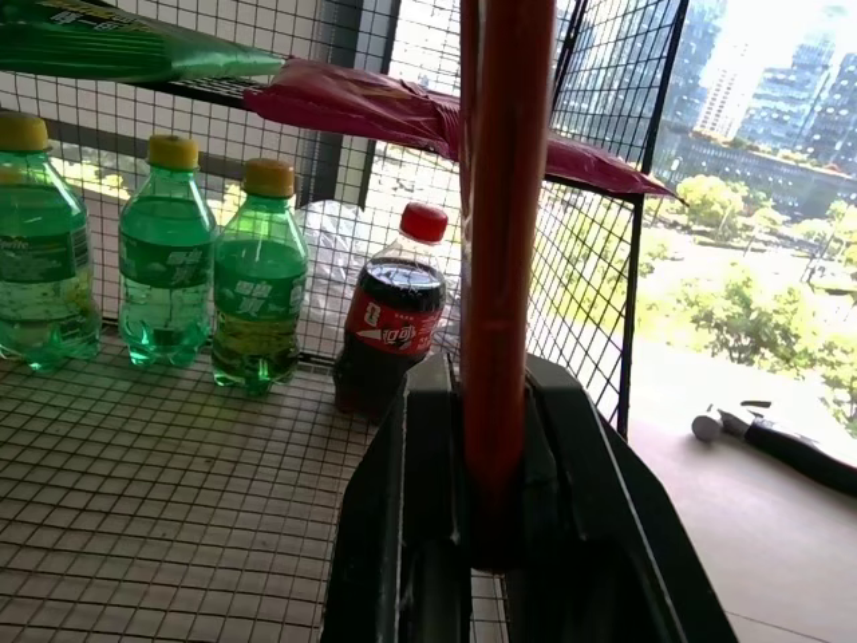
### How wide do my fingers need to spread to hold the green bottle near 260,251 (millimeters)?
~56 millimeters

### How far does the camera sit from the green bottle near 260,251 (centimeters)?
~32.7 centimeters

